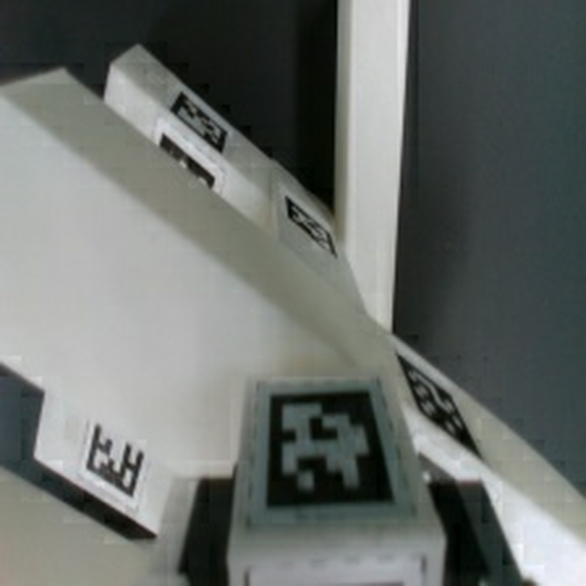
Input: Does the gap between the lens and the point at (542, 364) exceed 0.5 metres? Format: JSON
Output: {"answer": false}
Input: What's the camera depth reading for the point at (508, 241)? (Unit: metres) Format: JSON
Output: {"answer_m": 0.199}
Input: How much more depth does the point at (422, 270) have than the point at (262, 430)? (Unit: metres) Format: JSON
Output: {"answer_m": 0.126}
